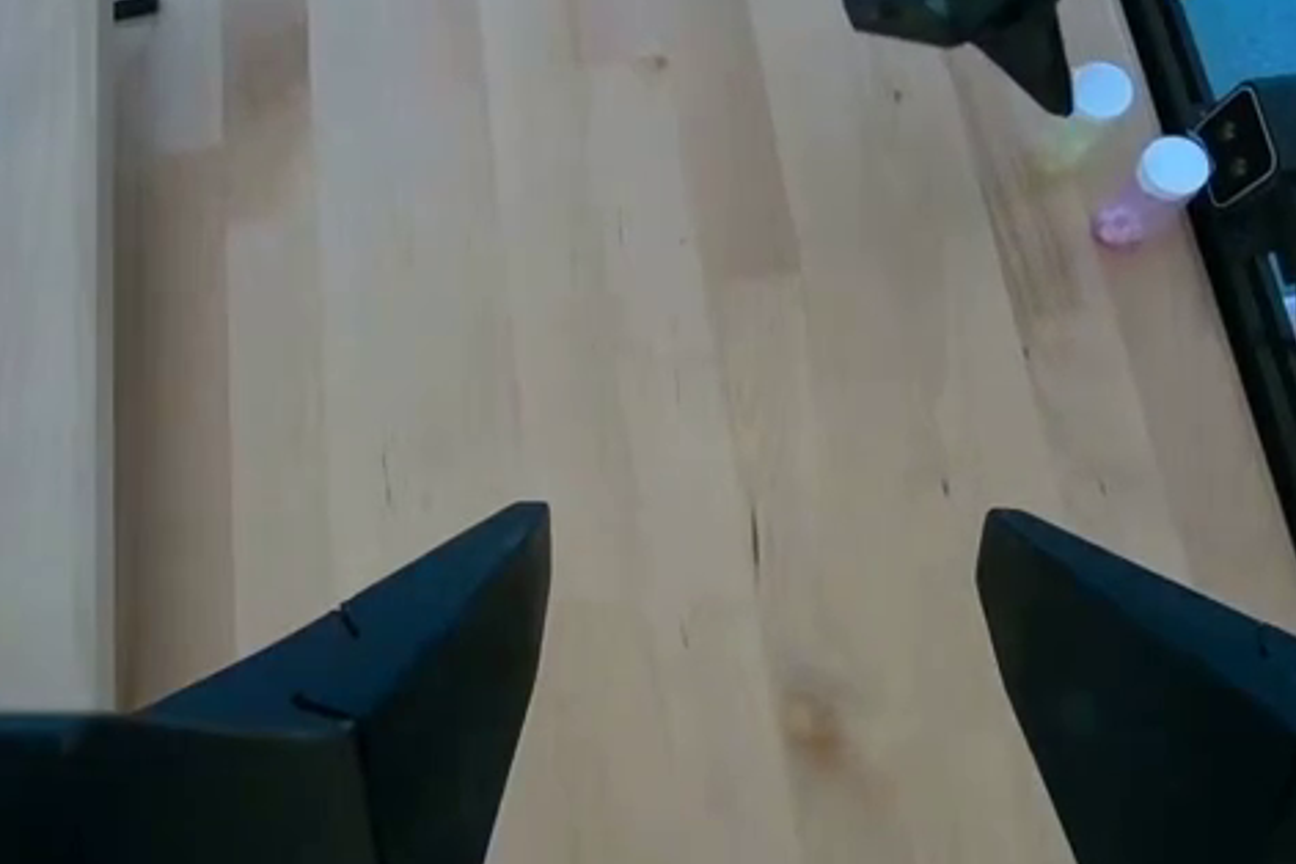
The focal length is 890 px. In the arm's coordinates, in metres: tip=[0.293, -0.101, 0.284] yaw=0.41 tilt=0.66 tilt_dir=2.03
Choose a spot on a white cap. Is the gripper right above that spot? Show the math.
White cap: pixel (1170, 166)
Going straight down, the gripper lands at: (740, 647)
Error right in the picture ≈ 0.182 m
Error up in the picture ≈ 0.190 m
Picture right, in the arm's axes = (cos(yaw), sin(yaw)) = (cos(0.41), sin(0.41)) = (0.917, 0.399)
Picture up, in the arm's axes = (-sin(yaw), cos(yaw)) = (-0.399, 0.917)
Move = error right × picture right + error up × picture up = 0.182 × (0.917, 0.399) + 0.190 × (-0.399, 0.917) = (0.091, 0.247) m
Goal = tip + move = (0.293, -0.101) + (0.091, 0.247) = (0.384, 0.146) m
Length of the move = √(0.091² + 0.247²) = 0.263 m
Lined up (within 0.02 m)? 0.263 ≥ 0.02, so no
